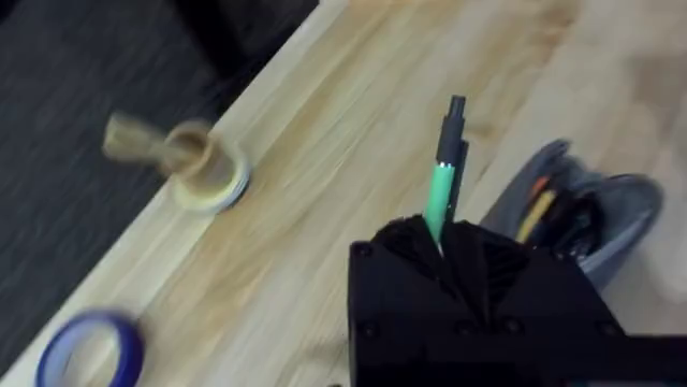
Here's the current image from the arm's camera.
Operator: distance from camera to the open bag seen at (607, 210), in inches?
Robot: 13.3 in
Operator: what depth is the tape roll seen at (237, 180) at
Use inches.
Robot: 17.2 in
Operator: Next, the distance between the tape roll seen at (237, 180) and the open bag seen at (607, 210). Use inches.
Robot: 14.2 in
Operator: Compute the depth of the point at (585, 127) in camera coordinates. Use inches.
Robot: 16.1 in
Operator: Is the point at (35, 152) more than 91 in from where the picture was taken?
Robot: no
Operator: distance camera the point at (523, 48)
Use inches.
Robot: 18.2 in
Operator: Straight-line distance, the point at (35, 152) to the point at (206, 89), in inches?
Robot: 32.8 in
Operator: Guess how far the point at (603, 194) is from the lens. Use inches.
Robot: 13.5 in
